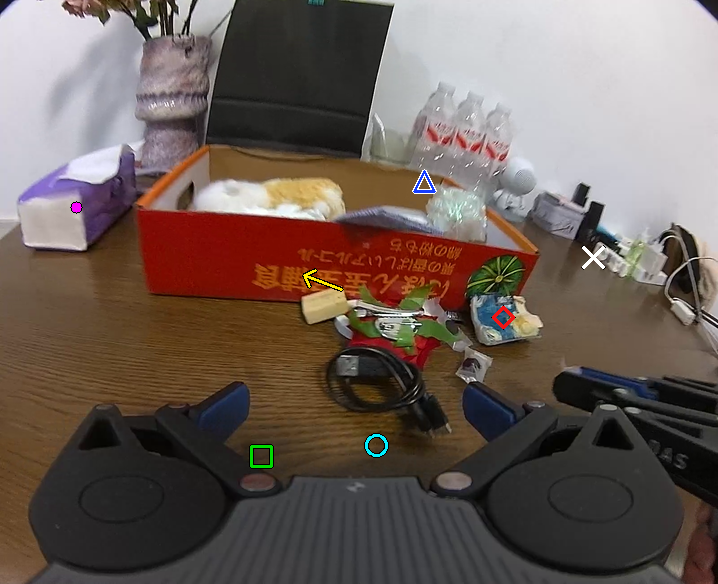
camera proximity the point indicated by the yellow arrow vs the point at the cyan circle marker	point at the cyan circle marker
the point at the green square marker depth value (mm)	151
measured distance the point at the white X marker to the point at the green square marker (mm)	748
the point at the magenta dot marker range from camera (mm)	222
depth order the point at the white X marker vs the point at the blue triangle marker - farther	point at the white X marker
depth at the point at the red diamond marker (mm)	270
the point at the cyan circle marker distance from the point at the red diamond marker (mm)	165
